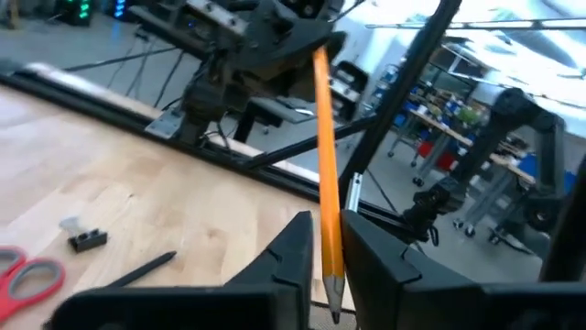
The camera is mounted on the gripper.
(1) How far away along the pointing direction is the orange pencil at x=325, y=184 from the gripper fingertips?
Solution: 0.8 cm
